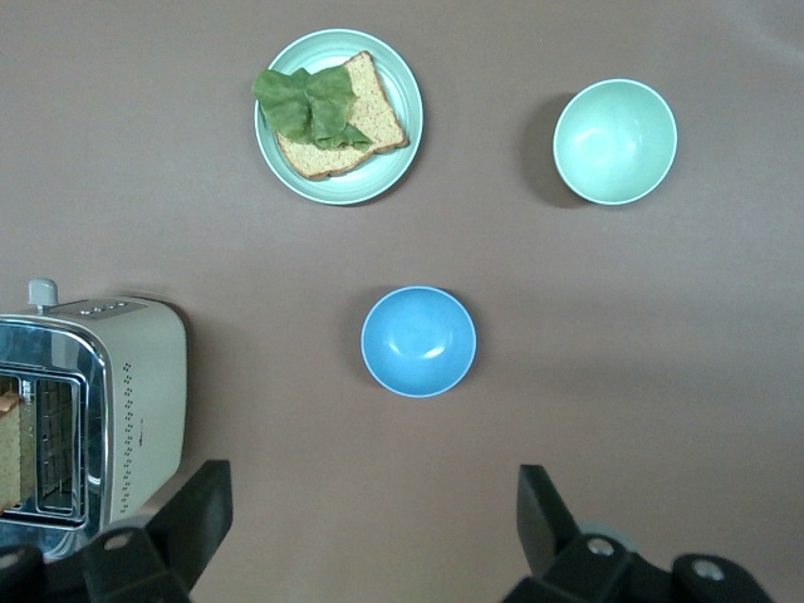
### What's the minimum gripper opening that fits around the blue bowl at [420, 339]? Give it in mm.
Around 138 mm.

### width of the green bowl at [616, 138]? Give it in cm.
Around 13.1 cm.

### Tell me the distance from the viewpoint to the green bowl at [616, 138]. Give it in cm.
Around 57.6 cm.

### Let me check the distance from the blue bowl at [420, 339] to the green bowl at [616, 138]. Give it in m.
Around 0.338 m.

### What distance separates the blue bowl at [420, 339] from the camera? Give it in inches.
Around 24.5 in.

